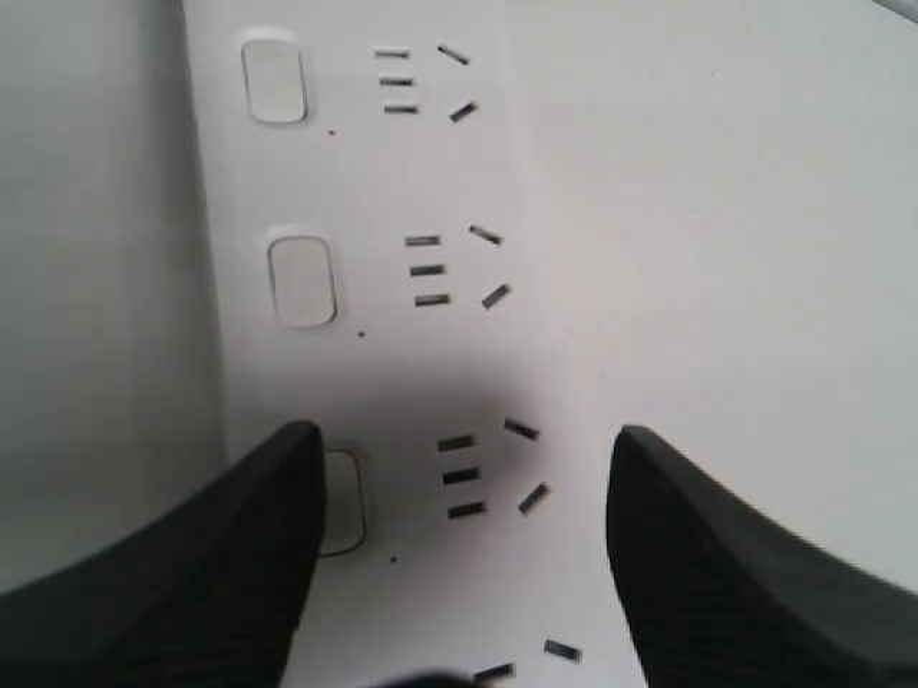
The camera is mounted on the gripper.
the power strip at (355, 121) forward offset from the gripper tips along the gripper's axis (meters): 0.056
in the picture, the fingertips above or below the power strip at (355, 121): below
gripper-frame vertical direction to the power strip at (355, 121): up
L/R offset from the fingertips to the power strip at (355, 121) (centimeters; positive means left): +2.3
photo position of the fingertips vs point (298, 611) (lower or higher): higher
